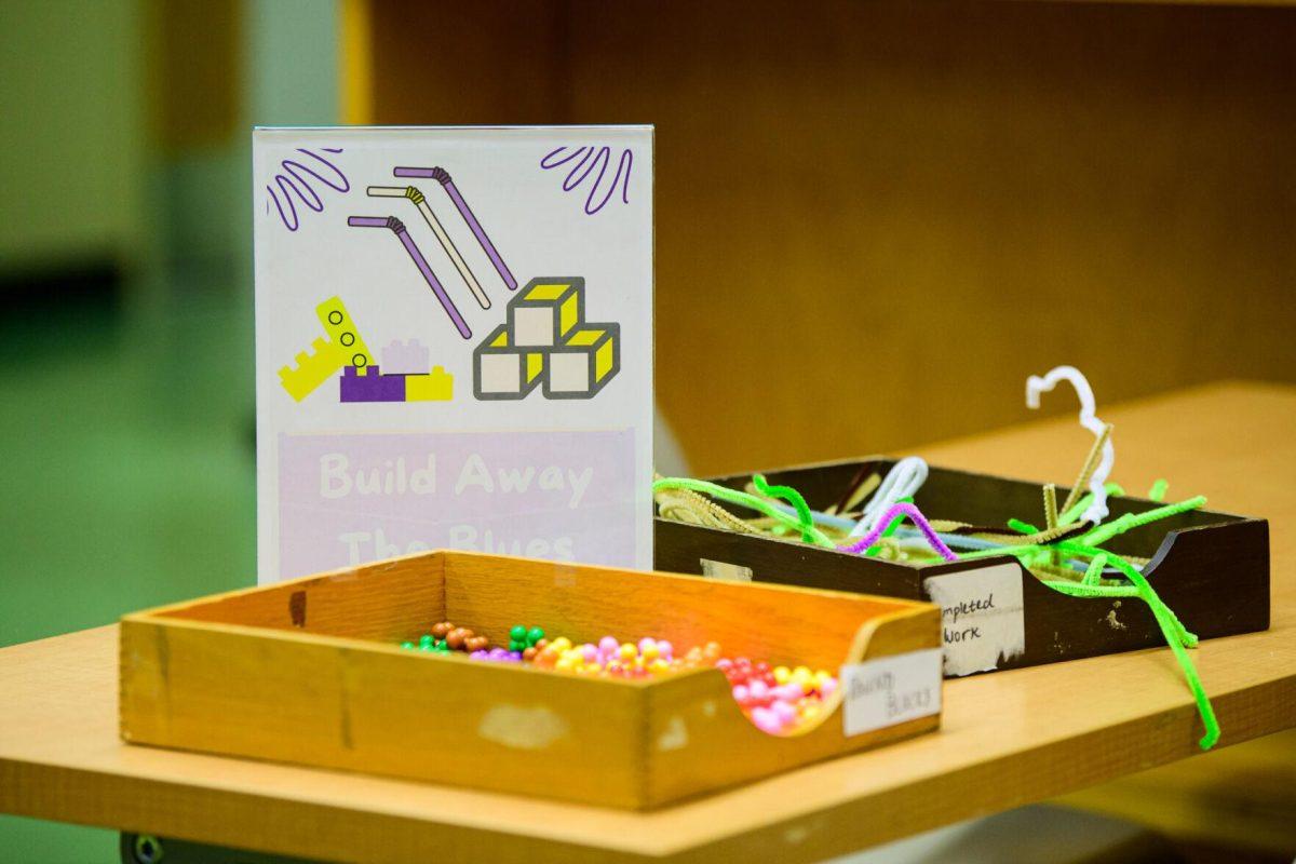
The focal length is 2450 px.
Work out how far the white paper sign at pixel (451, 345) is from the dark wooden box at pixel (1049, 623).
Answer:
0.36 m
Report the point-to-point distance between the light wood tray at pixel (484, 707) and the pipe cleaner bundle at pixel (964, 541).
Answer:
0.41 m
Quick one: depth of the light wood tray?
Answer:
1.09 m
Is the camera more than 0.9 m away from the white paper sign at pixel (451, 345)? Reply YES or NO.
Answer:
YES
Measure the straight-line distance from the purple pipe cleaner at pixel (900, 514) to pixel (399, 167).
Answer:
0.34 m
